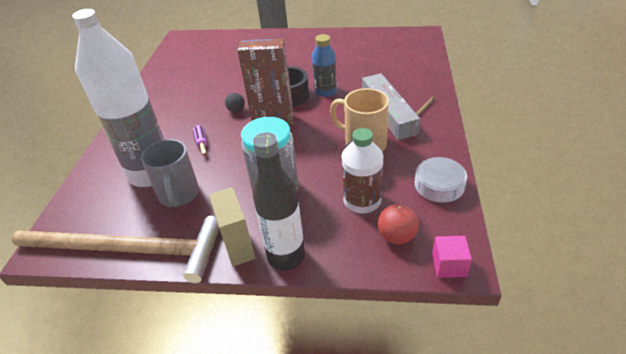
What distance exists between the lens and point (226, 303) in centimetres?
167.2

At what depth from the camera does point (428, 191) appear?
768 millimetres

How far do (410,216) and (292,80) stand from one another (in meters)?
0.505

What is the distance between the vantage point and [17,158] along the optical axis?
7.803ft

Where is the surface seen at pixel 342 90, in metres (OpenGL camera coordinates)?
(0.068, 0.196, -1.048)

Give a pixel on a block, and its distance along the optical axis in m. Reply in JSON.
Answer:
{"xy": [451, 256], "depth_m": 0.645}

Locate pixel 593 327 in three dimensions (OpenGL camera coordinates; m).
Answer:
(0.925, -0.496, -1.502)

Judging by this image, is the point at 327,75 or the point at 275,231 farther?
the point at 327,75

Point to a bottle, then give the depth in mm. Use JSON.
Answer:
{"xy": [324, 67], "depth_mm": 984}

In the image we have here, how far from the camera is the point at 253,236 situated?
75.4 cm

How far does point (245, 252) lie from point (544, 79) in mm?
2426

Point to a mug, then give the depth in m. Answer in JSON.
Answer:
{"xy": [170, 174], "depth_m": 0.767}

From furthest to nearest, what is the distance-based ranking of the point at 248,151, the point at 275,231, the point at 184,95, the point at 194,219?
the point at 184,95, the point at 194,219, the point at 248,151, the point at 275,231

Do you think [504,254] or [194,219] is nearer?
[194,219]

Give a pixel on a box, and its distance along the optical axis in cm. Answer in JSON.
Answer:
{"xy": [398, 108], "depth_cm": 91.6}

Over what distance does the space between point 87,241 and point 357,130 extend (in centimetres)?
46.2

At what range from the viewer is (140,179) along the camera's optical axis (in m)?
0.846

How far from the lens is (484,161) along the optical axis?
2118 millimetres

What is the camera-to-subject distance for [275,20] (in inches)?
99.26

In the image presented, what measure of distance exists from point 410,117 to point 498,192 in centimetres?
125.0

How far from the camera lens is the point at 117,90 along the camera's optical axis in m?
0.725
